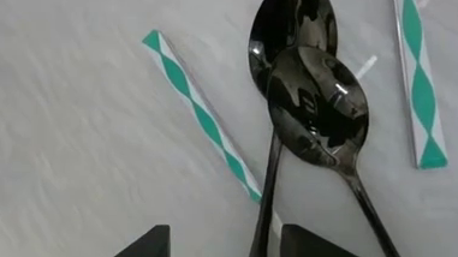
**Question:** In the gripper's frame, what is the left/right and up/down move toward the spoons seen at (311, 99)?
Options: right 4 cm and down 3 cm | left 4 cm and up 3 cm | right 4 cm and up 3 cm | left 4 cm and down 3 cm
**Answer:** right 4 cm and up 3 cm

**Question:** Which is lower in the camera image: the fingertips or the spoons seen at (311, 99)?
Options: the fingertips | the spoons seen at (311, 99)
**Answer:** the fingertips

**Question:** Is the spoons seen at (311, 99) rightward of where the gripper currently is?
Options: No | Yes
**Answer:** Yes

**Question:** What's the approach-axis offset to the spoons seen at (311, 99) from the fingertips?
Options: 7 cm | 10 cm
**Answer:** 7 cm

